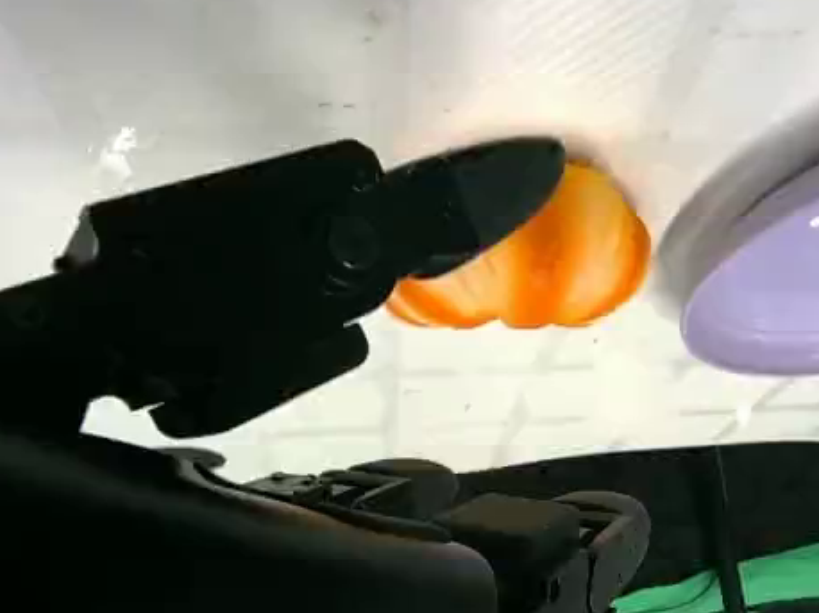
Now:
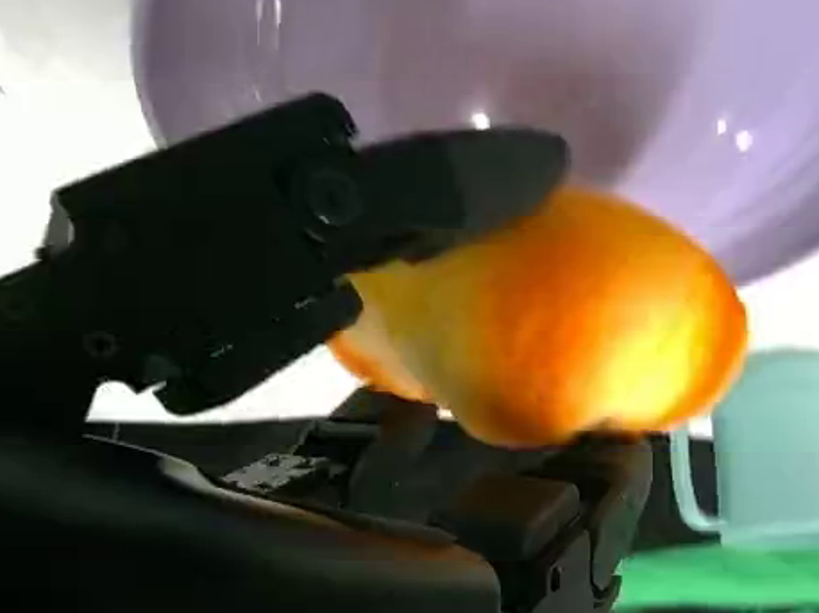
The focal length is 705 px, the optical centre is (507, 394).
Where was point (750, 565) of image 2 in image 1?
out of view
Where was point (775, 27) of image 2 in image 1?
out of view
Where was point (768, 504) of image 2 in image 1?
out of view
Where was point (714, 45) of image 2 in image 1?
out of view
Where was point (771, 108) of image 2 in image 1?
out of view
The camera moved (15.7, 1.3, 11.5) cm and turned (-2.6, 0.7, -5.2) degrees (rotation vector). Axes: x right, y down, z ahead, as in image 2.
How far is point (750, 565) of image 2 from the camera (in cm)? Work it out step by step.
Same point in image 1: out of view, so can't triangulate
Depth ~ 77.9 cm
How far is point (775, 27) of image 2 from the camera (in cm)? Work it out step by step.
Same point in image 1: out of view, so can't triangulate
Depth ~ 16.7 cm
